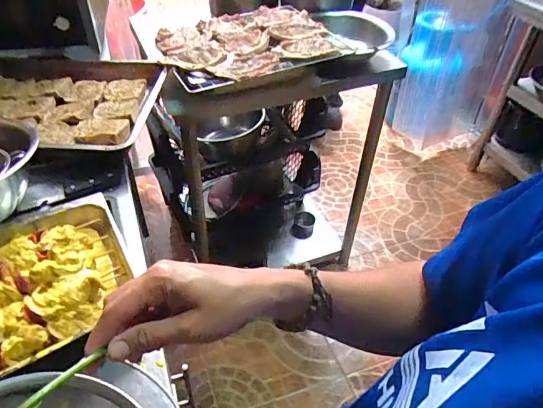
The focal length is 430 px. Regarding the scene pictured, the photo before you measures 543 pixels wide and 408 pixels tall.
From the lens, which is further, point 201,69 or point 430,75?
point 430,75

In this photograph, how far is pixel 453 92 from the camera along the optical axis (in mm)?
2038

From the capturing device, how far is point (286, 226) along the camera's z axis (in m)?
1.63

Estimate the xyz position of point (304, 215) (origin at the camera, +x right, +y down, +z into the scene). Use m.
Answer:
(0.125, 0.041, 1.653)

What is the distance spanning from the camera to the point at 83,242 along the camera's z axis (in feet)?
1.91

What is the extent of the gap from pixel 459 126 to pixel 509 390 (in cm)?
217.6

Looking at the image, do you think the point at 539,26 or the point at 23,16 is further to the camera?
the point at 539,26

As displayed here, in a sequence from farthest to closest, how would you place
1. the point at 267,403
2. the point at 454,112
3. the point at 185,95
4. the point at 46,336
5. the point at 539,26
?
the point at 454,112
the point at 539,26
the point at 267,403
the point at 185,95
the point at 46,336

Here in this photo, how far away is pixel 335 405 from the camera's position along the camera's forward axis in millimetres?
1295

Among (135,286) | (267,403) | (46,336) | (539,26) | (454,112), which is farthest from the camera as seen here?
(454,112)

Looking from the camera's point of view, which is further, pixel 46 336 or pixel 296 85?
pixel 296 85

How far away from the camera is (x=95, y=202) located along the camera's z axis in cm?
62.0

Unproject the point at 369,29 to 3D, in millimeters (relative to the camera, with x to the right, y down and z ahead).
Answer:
(256, -462, 1130)

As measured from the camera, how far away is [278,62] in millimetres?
890

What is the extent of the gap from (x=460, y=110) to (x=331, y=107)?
615 mm

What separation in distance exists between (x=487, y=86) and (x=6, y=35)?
195.9cm

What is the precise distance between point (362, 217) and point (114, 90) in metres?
1.22

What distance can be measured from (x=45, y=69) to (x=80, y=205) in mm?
459

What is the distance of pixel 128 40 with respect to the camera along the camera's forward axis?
126.2 centimetres

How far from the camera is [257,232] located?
1557mm

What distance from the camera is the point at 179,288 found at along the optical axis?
285 mm

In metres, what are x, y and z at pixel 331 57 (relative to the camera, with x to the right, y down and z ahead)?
(0.130, -0.320, 0.932)

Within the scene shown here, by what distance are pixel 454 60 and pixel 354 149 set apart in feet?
1.91
